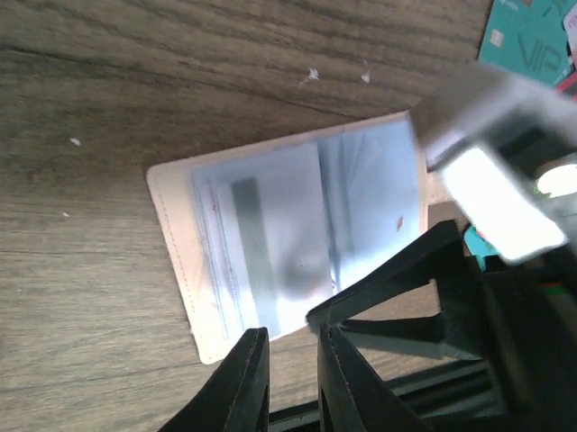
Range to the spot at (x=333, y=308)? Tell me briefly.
The depth of the spot at (x=333, y=308) is 0.161 m.
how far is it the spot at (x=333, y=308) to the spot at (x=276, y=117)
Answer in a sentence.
The vector from the spot at (x=333, y=308) to the spot at (x=276, y=117) has a length of 0.095 m.
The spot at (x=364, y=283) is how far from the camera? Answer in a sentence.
The estimated depth of the spot at (x=364, y=283) from the camera is 0.156 m.
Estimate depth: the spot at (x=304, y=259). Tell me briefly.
The spot at (x=304, y=259) sits 0.187 m from the camera.
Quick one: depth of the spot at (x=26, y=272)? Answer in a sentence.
In this image, the depth of the spot at (x=26, y=272) is roughly 0.139 m.
